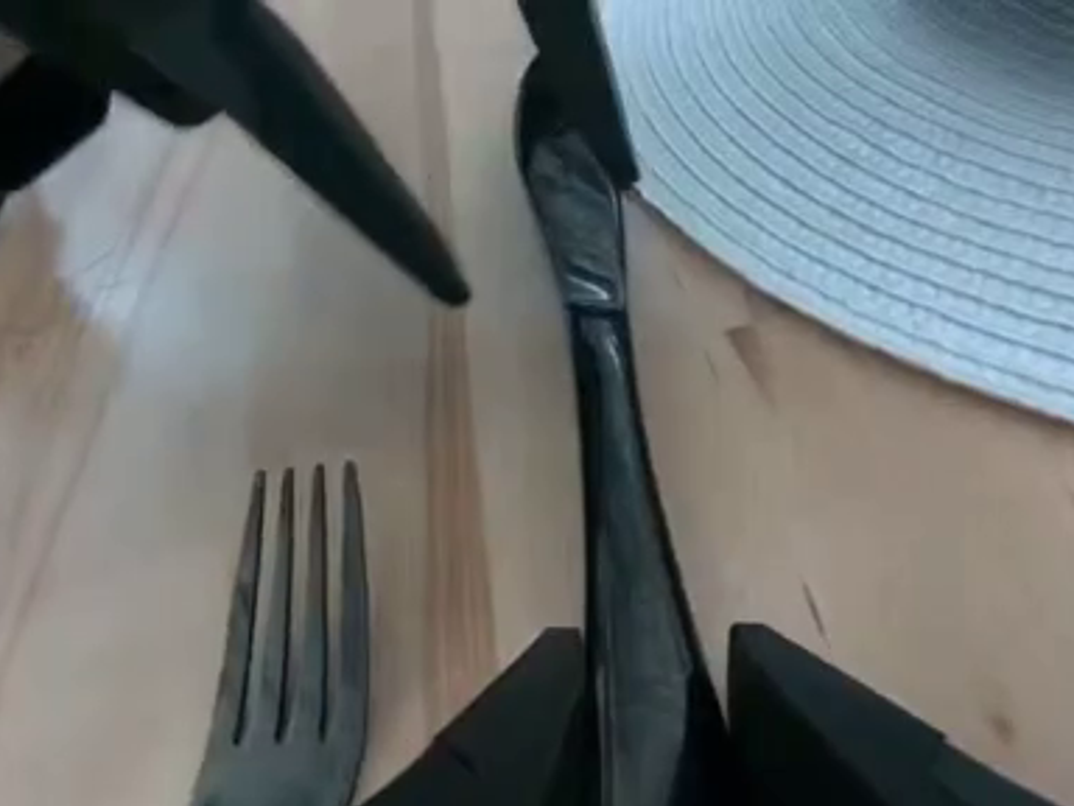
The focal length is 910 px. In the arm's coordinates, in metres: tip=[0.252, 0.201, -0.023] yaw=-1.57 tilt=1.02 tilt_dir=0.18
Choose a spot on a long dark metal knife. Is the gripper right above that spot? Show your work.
Long dark metal knife: at (613, 561)
Spot straight below the gripper: (659, 666)
Offset right in the image ≈ -0.003 m
Offset up in the image ≈ 0.010 m
Image right, in the arm's axes = (cos(yaw), sin(yaw)) = (cos(-1.57), sin(-1.57)) = (0.001, -1.000)
Image up, in the arm's axes = (-sin(yaw), cos(yaw)) = (1.000, 0.001)
Move = offset right × image right + offset up × image up = -0.003 × (0.001, -1.000) + 0.010 × (1.000, 0.001) = (0.010, 0.003) m
New position = tip + move = (0.252, 0.201) + (0.010, 0.003) = (0.262, 0.204) m
Length of the move = √(0.010² + 0.003²) = 0.010 m
Lined up (within 0.02 m)? 0.010 < 0.02, so yes
